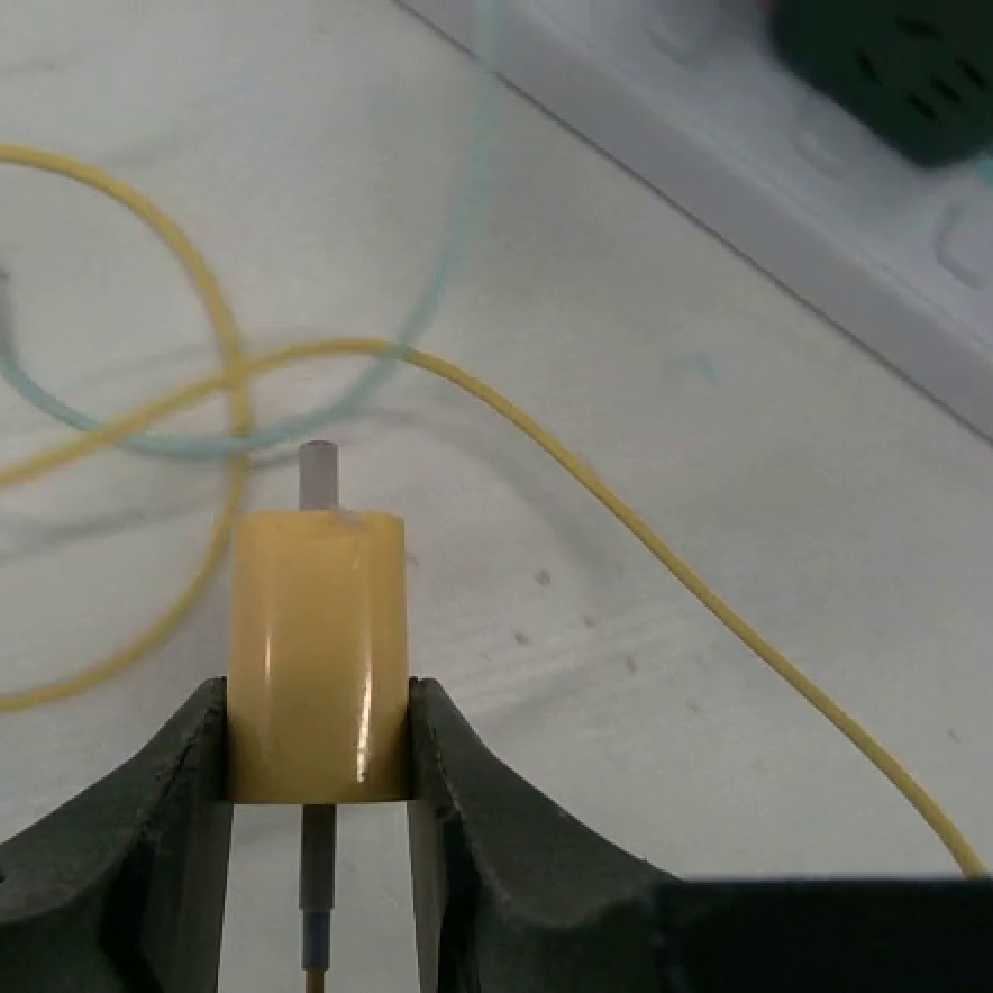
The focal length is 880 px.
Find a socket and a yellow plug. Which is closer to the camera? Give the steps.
Socket: at (902, 250), depth ≈ 21.5 cm
Yellow plug: at (317, 652), depth ≈ 12.5 cm
Comparison: 12.5 < 21.5
Closer: yellow plug
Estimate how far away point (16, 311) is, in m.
0.199
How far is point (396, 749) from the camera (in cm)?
12.5
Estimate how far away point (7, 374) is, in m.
0.199
